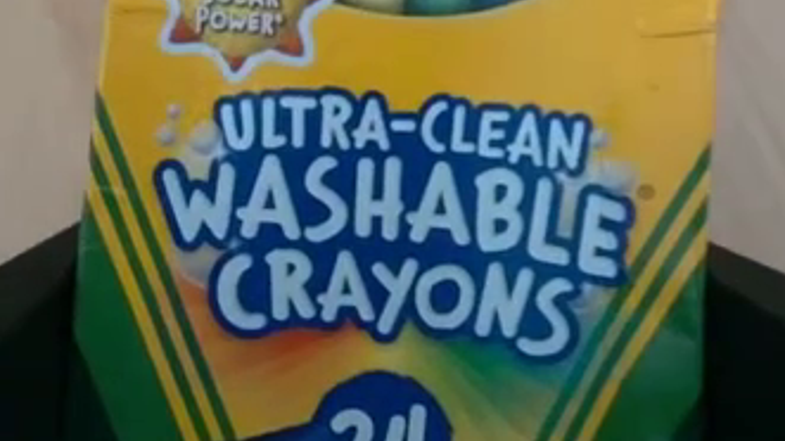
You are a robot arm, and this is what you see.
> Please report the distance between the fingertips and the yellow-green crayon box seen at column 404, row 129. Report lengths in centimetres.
3.3 cm
